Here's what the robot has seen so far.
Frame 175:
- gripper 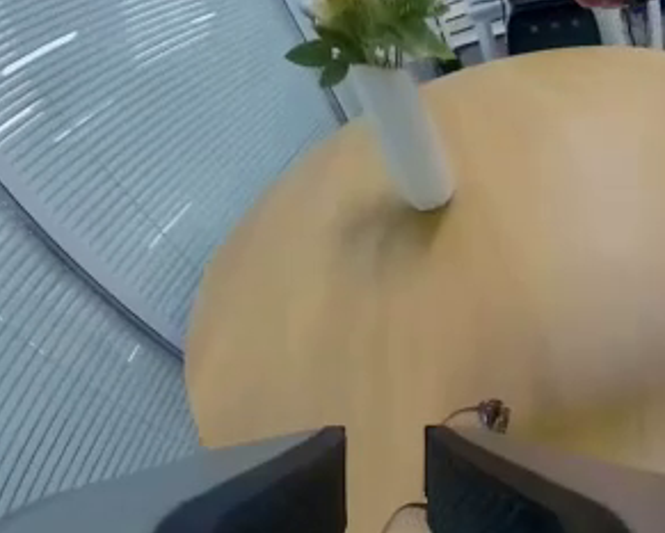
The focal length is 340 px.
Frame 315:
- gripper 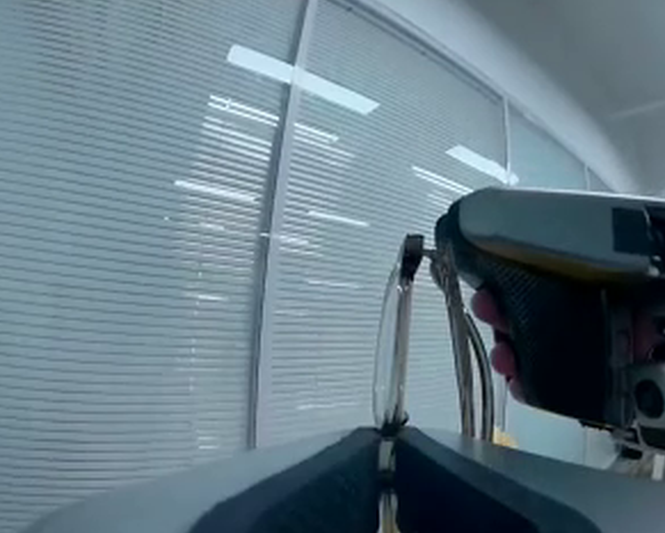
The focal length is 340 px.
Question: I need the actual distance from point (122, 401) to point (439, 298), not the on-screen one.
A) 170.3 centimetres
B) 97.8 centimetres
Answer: B) 97.8 centimetres

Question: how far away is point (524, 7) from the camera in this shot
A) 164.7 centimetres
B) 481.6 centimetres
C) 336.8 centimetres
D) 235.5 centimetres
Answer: A) 164.7 centimetres

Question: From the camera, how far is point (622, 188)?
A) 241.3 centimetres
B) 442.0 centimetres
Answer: A) 241.3 centimetres

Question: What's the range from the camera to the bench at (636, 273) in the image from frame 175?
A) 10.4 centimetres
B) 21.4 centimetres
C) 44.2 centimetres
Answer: B) 21.4 centimetres

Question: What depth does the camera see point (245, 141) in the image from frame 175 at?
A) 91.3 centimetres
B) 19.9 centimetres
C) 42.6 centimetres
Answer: A) 91.3 centimetres

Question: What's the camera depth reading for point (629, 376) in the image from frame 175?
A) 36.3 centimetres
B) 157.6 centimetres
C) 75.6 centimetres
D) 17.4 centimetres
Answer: D) 17.4 centimetres

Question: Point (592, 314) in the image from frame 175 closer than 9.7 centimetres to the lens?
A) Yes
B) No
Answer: B) No

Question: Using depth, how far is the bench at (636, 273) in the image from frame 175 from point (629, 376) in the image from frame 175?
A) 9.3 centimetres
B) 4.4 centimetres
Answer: A) 9.3 centimetres

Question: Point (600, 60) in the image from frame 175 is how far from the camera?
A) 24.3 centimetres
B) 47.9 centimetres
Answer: B) 47.9 centimetres

